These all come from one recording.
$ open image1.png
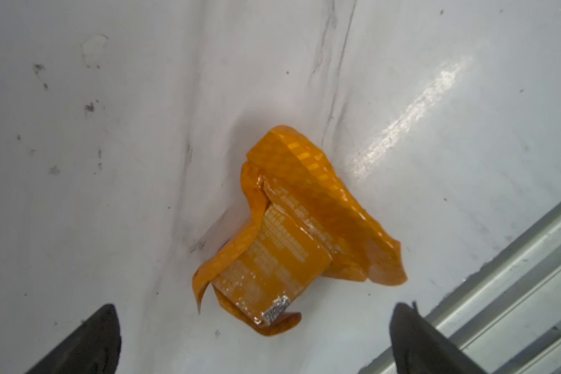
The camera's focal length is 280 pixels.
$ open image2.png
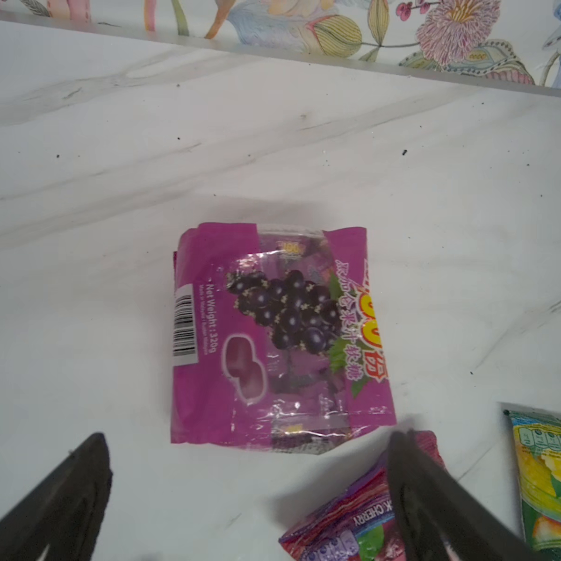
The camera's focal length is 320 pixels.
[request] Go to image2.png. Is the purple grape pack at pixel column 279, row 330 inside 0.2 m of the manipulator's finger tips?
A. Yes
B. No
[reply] A
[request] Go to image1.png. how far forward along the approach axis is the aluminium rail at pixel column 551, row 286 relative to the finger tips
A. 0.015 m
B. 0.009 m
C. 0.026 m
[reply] C
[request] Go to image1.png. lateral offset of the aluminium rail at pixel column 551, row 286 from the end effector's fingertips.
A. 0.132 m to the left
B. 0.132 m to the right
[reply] B
